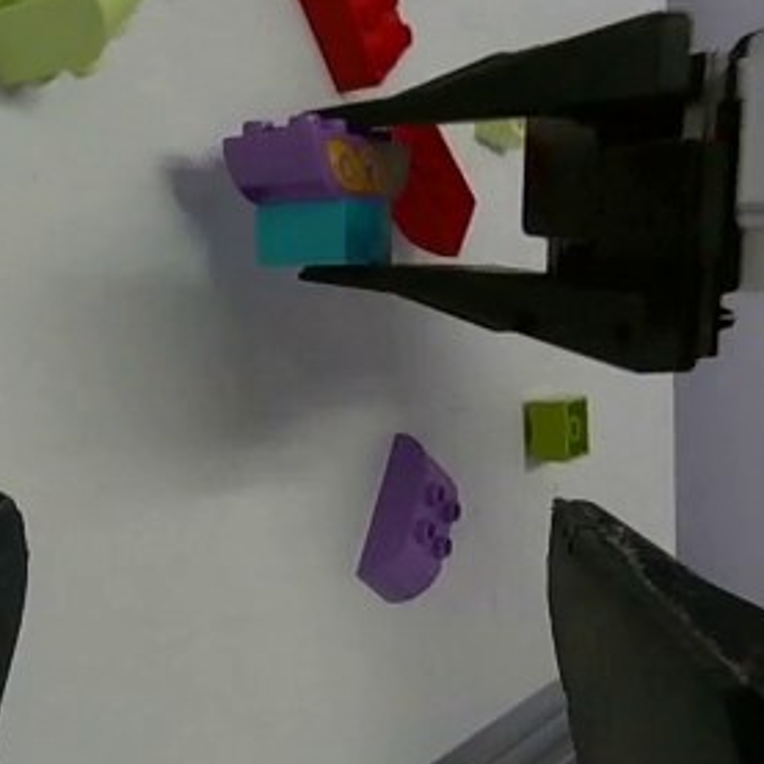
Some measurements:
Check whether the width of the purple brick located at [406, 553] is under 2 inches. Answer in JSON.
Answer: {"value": true}
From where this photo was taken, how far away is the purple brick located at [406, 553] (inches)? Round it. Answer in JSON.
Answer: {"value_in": 17}
